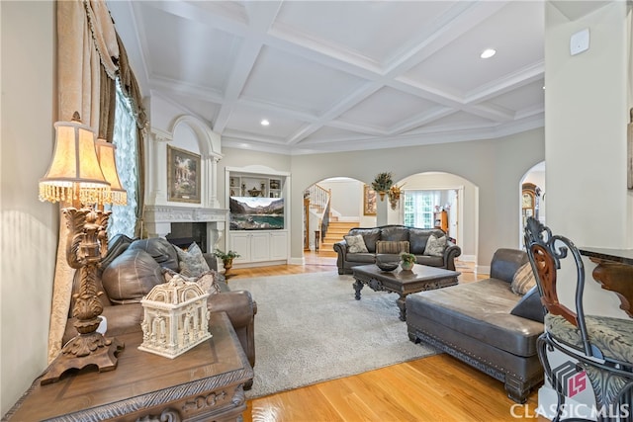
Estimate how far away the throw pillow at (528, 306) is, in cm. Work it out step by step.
Opposite edges: (535, 286), (535, 321)
Actual size ~ 25.5 cm
Size in the image = 321 - 286 = 35 px
Focal length ~ 270 px
Distance = focal length * actual size / size in the image = 270 * 25.5 / 35 = 196.7 cm
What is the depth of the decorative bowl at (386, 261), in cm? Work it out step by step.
Opposite edges: (375, 262), (399, 262)
Actual size ~ 33.2 cm
Size in the image = 399 - 375 = 24 px
Distance = focal length * actual size / size in the image = 270 * 33.2 / 24 = 373.5 cm
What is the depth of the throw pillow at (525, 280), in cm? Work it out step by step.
Opposite edges: (523, 264), (523, 295)
Actual size ~ 30.9 cm
Size in the image = 295 - 264 = 31 px
Distance = focal length * actual size / size in the image = 270 * 30.9 / 31 = 269.1 cm
